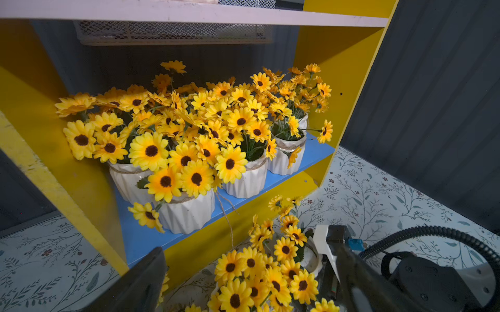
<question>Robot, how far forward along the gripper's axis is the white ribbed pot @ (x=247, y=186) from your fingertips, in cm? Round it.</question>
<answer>19</answer>
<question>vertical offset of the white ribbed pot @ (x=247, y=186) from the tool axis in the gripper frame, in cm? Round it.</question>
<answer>down 9</answer>
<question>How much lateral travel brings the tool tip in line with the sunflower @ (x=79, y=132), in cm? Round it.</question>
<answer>left 18</answer>
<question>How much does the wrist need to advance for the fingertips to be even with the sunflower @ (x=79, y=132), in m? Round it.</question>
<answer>0.11</answer>
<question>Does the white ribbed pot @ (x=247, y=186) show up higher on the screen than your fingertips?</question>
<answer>yes</answer>
